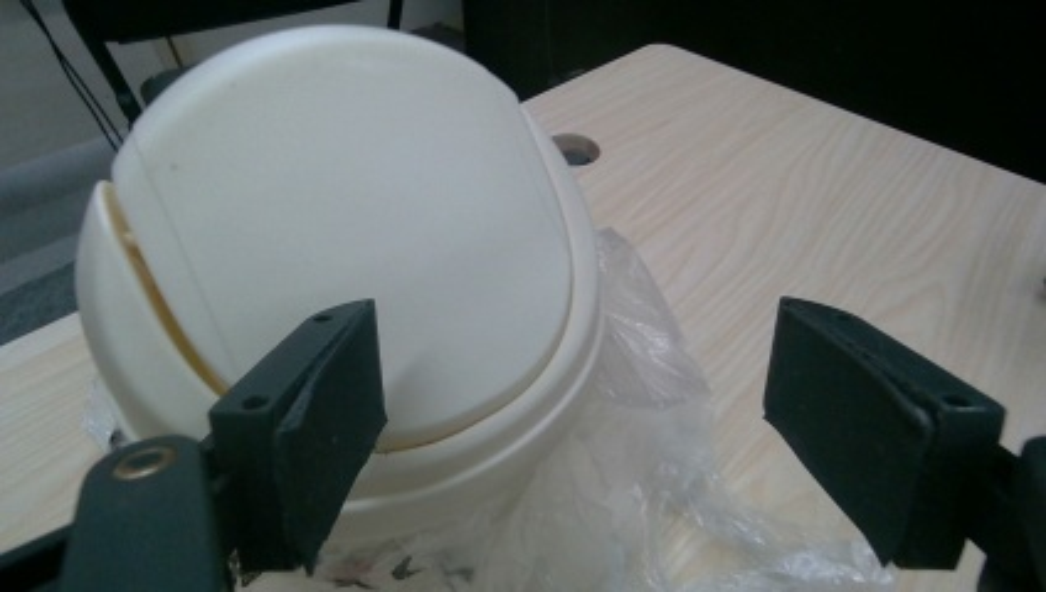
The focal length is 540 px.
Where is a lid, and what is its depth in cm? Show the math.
Location: (346, 223)
Edge pixels: (178, 323), (533, 145)
Apparent size = √((533 − 178)² + (323 − 145)²) = 397 px
True size ≈ 9.2 cm
Distance = focal length × true size / apparent size = 540 × 9.2 / 397 = 12.5 cm
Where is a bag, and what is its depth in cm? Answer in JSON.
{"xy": [640, 482], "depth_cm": 22.8}
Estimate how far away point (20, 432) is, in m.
0.27
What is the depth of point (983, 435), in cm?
6.2
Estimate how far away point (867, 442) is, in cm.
7.3
